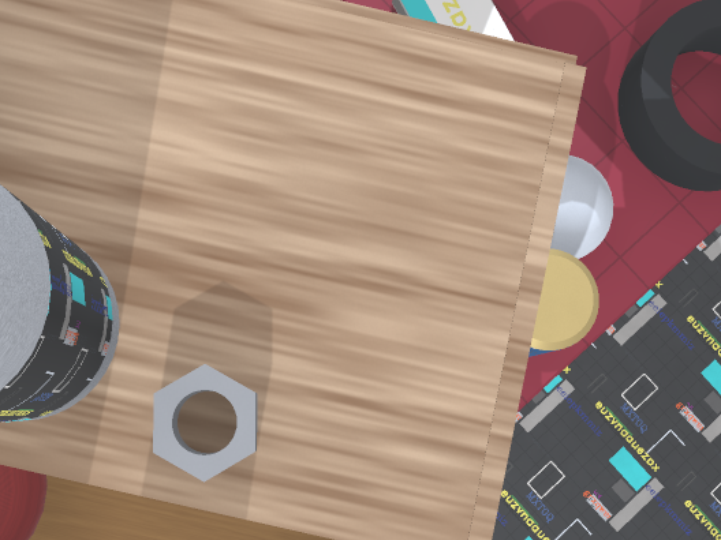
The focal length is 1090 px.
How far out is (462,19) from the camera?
691 mm

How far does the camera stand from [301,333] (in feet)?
1.199

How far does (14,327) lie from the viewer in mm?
235

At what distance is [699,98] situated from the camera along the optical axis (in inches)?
28.33

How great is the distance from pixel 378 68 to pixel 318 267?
0.073 meters

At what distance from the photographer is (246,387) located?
1.132ft

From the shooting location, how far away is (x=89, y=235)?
1.198 ft

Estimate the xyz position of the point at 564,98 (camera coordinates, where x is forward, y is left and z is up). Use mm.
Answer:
(382, -71, 60)

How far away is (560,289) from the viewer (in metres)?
0.560

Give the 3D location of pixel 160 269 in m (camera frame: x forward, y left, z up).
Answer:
(0.365, 0.067, 0.000)

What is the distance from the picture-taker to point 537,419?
1576 mm

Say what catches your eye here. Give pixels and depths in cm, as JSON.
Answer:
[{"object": "nut", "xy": [168, 423], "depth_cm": 34.2}]
